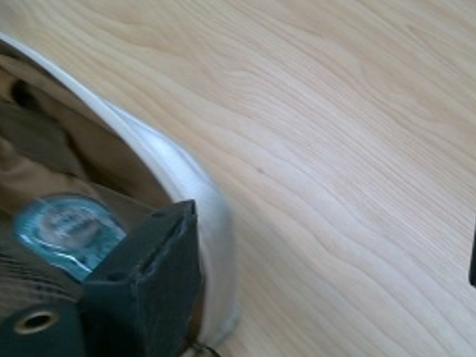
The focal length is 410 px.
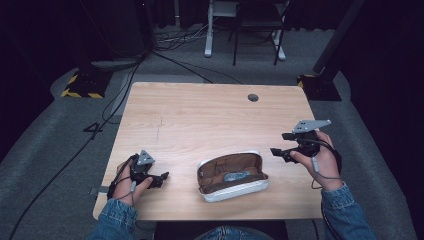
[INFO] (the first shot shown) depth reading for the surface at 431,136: 266 millimeters
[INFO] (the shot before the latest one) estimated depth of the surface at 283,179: 262 millimeters
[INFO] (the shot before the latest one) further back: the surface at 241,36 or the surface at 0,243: the surface at 241,36
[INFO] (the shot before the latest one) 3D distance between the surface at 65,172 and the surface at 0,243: 70 millimeters
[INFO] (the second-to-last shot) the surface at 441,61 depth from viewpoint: 302 millimeters
